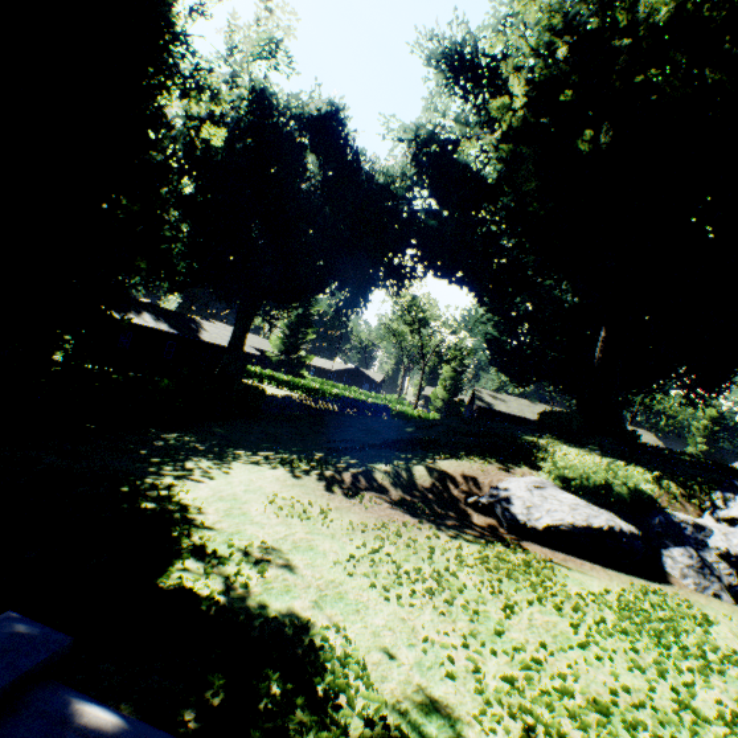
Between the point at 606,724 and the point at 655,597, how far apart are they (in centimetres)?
591

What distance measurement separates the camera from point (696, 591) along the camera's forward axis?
10.4 meters

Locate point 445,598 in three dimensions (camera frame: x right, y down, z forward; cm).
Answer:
(111, 336, 638)

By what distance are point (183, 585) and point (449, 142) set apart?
29.0 meters

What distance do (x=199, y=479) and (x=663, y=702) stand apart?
8.75m

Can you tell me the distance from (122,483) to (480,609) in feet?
23.7

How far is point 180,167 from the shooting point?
30757 millimetres

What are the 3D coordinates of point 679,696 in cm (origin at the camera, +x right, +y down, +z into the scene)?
(393, 414, 558)

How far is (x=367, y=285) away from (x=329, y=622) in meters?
38.0

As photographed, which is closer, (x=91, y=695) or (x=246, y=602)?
(x=91, y=695)

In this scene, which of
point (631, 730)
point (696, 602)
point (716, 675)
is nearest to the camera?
point (631, 730)

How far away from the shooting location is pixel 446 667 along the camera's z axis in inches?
191

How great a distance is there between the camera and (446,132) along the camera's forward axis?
28.9m

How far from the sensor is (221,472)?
10550 millimetres

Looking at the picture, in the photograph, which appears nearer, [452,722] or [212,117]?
[452,722]

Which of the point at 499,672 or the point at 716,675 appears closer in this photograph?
the point at 499,672

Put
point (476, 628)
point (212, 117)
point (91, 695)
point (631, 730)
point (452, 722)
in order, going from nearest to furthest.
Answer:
point (91, 695)
point (452, 722)
point (631, 730)
point (476, 628)
point (212, 117)

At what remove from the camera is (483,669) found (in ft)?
16.4

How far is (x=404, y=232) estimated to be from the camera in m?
35.2

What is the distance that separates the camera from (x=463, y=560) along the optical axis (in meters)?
8.21

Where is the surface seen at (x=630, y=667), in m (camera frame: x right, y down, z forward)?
(3.50, 3.99, 5.87)

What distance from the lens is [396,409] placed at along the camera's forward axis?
45.4 m

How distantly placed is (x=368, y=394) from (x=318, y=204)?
45745 millimetres
